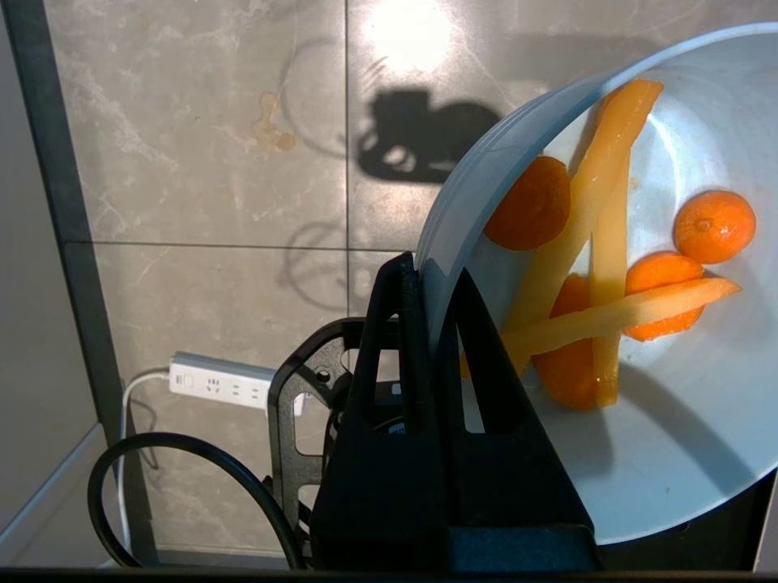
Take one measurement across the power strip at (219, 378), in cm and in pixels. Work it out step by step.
Actual span: about 6.3 cm
Edges: (215, 400), (224, 360)
Span in the image = sqrt((224 - 215)^2 + (400 - 360)^2) = 41 px
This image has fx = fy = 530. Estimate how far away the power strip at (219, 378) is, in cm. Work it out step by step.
Depth = focal length * actual span / span in the image = 530 * 6.3 / 41 = 81.4 cm
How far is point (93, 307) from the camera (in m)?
0.80
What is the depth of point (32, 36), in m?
0.65
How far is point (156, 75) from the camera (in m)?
0.67
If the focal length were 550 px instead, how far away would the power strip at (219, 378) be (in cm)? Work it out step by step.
Depth = focal length * actual span / span in the image = 550 * 6.3 / 41 = 84.5 cm
